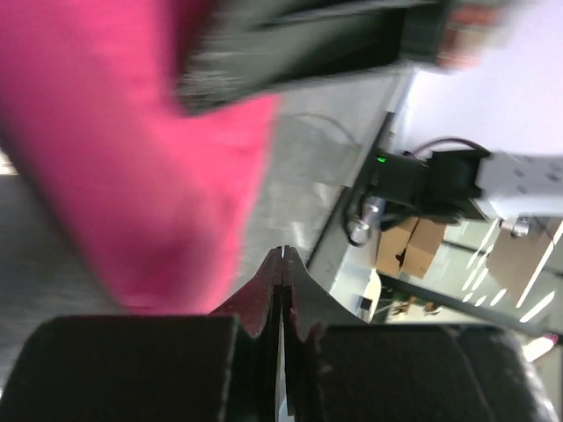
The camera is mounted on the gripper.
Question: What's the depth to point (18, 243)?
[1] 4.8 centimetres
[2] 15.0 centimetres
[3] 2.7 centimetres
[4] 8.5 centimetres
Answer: 4

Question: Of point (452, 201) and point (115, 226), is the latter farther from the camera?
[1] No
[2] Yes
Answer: 1

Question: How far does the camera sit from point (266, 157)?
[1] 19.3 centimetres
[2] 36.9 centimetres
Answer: 1

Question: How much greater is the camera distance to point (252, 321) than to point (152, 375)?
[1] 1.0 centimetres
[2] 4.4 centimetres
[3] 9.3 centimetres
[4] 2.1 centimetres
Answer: 2

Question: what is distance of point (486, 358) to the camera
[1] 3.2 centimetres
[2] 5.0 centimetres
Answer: 1

